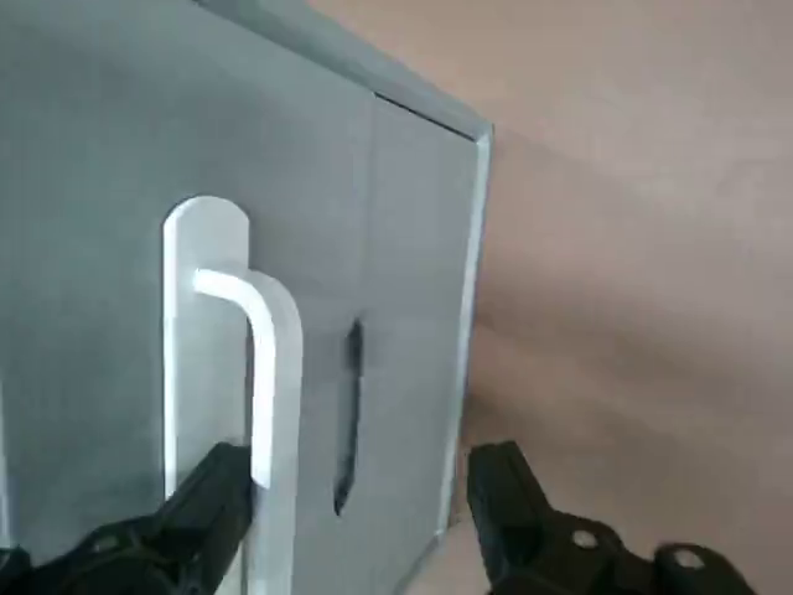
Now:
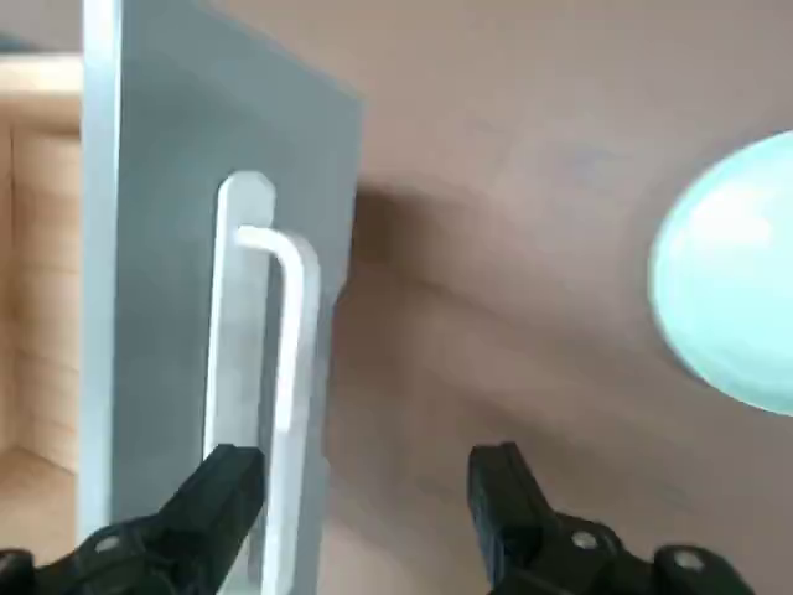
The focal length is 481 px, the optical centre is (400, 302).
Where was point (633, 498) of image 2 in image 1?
out of view
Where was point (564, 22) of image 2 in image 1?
out of view
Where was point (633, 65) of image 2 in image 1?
out of view
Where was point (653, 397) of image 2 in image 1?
out of view
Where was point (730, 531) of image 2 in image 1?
out of view
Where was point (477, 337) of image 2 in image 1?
out of view
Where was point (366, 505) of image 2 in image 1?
out of view
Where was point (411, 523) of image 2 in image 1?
out of view
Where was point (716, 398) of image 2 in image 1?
out of view
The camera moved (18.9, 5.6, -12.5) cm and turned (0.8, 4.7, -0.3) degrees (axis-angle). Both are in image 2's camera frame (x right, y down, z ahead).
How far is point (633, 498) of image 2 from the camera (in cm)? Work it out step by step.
Same point in image 1: out of view, so can't triangulate
Depth by eye ≈ 37.4 cm
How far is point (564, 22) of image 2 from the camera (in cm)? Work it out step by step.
Same point in image 1: out of view, so can't triangulate
Depth by eye ≈ 36.0 cm
